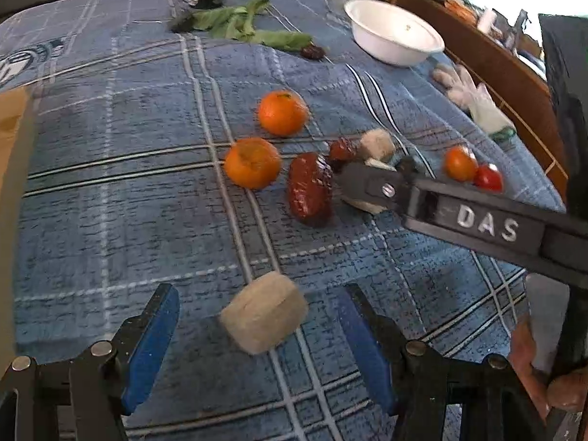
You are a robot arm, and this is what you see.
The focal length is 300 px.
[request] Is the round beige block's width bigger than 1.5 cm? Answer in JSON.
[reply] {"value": true}
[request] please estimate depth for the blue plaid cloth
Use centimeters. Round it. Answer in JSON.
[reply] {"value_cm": 17}
